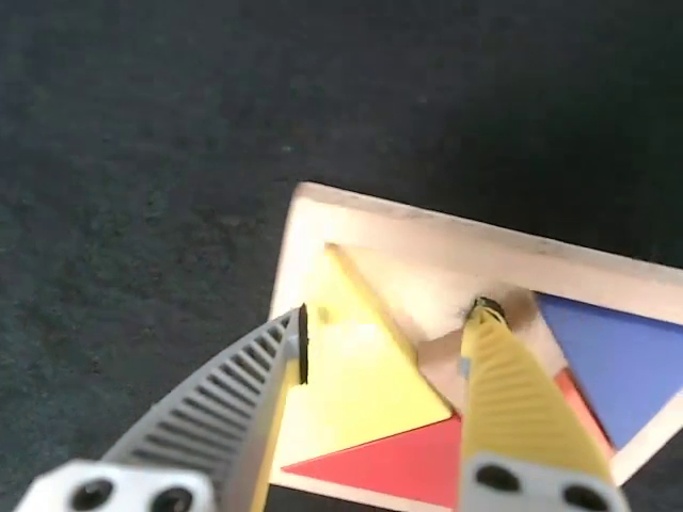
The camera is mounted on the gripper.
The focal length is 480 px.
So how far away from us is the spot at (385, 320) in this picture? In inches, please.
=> approximately 5.0 inches
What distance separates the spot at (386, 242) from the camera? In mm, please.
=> approximately 113 millimeters
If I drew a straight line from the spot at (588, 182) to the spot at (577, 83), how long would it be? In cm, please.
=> approximately 2.1 centimeters
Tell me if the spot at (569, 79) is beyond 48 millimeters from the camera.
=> yes
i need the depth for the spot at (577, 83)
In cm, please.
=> approximately 9.0 centimeters
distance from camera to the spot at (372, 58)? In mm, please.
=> approximately 95 millimeters
